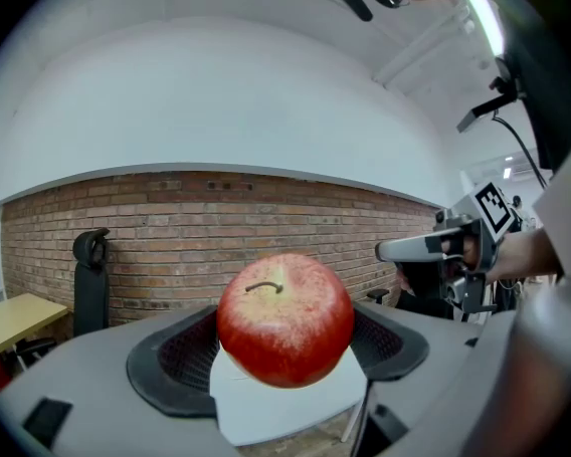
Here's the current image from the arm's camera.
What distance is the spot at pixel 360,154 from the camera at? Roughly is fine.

It's about 0.86 metres away.

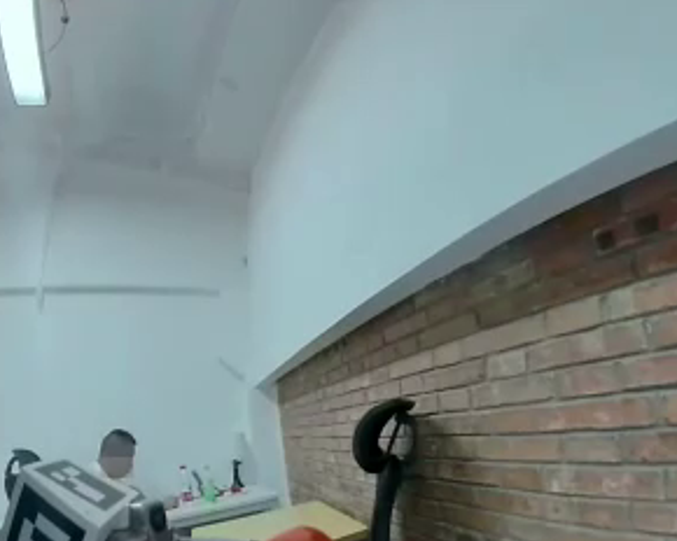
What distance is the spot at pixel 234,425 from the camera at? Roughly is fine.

It's about 2.17 metres away.

